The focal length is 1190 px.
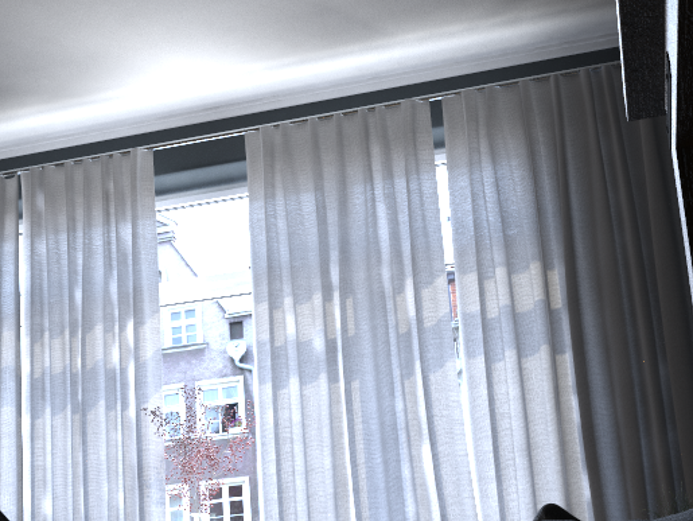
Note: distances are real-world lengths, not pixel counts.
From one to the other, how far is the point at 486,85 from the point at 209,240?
1.52 m

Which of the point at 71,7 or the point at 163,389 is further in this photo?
the point at 163,389

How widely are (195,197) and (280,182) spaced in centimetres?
66

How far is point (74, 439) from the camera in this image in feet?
16.8

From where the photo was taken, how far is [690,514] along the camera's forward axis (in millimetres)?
1982

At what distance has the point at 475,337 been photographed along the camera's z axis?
4.84 meters

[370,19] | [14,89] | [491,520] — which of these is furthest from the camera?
[14,89]

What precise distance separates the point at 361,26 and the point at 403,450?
1755 millimetres

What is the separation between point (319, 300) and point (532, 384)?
0.98 metres

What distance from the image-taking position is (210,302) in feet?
18.5

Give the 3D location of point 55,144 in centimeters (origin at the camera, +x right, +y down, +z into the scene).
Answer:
(-140, -55, 583)

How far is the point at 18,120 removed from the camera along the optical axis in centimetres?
564

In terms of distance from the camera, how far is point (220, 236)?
5717 mm

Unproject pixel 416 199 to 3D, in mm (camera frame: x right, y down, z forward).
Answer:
(293, -251, 5047)

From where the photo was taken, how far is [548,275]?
15.8 feet

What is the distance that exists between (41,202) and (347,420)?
1.84 metres

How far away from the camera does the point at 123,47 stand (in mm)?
5064

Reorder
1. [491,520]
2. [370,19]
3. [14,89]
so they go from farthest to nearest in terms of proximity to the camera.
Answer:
1. [14,89]
2. [370,19]
3. [491,520]

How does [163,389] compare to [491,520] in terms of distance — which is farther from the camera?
[163,389]

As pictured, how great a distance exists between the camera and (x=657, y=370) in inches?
180

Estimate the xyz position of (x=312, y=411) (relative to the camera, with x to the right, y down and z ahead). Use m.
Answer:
(-0.14, 0.62, 4.90)

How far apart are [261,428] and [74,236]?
1291mm
